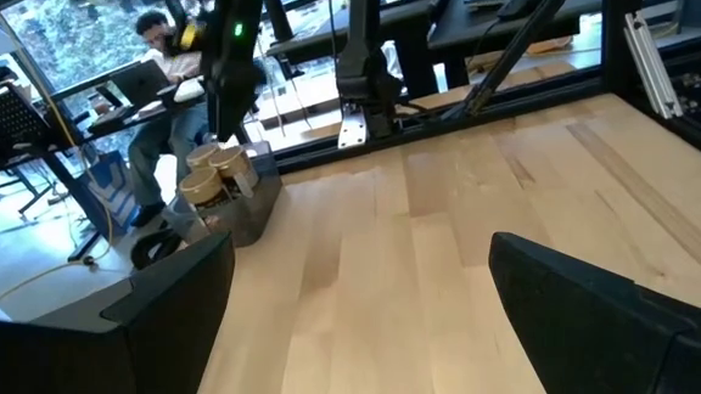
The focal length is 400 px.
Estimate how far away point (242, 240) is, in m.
0.59
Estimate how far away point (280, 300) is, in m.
0.47
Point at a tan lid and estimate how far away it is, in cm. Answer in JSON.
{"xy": [202, 183], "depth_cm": 56.9}
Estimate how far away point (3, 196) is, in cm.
374.2
